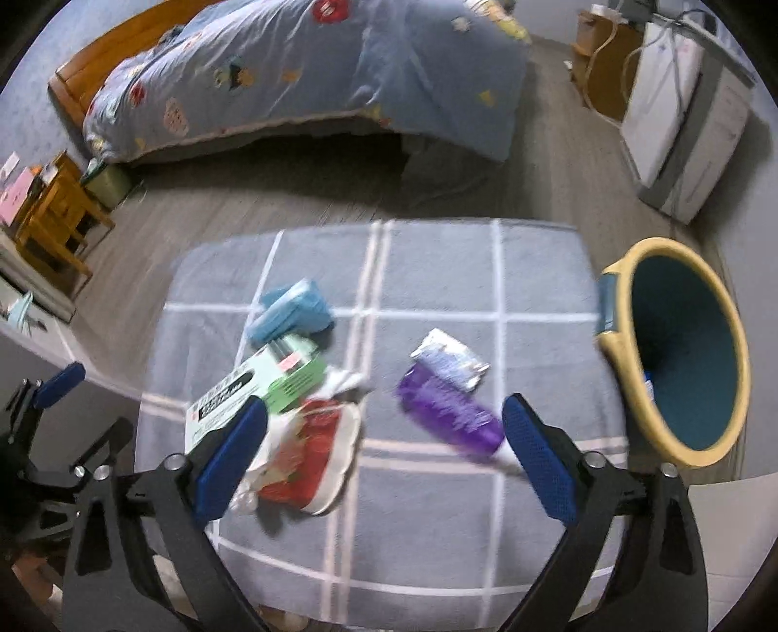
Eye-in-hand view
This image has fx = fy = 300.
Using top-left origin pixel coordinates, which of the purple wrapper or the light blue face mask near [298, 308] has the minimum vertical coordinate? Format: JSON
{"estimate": "the light blue face mask"}
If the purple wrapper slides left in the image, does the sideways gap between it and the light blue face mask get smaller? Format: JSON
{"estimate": "yes"}
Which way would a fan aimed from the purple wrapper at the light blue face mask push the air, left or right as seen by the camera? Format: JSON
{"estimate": "left"}
